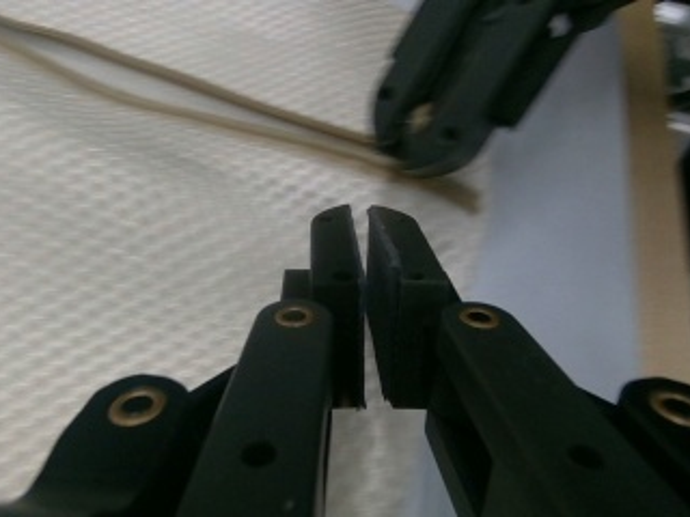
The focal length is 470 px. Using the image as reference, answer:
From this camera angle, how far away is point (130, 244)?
0.106 m

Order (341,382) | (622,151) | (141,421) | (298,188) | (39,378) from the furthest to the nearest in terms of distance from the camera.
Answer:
(622,151), (298,188), (39,378), (341,382), (141,421)

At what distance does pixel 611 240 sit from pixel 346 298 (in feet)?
0.346

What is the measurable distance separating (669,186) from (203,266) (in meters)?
0.170

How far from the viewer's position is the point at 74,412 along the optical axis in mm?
90

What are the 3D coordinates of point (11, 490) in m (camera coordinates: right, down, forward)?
(-0.060, 0.042, 0.082)

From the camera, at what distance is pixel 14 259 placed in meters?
0.101

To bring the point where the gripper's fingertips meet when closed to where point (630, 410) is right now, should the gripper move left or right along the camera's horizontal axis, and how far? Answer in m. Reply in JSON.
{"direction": "right", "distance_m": 0.023}

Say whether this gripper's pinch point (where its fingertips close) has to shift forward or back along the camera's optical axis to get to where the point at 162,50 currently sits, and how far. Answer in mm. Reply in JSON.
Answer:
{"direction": "forward", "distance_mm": 27}

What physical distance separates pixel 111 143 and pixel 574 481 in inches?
4.76

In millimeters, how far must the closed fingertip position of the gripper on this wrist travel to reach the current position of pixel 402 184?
29

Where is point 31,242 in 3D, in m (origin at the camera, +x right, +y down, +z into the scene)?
(-0.071, -0.004, 0.103)

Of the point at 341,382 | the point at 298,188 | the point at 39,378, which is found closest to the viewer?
the point at 341,382

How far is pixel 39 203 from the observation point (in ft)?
0.351

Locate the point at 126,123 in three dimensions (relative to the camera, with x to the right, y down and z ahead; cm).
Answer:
(-5.8, -3.6, 12.2)

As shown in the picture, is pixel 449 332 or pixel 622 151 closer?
pixel 449 332

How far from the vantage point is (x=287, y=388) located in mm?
48

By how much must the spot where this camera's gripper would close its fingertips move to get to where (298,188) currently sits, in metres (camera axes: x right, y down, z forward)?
(-0.018, -0.020, 0.008)

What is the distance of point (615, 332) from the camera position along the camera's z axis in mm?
124

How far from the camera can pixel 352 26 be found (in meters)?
0.157

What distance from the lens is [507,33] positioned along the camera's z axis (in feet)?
0.292

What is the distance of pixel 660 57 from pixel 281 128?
186 mm

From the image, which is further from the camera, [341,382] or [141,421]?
[341,382]

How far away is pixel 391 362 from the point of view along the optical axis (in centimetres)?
7.0

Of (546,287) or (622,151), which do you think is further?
(622,151)

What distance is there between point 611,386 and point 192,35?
0.508 feet

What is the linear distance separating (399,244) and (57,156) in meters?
0.091
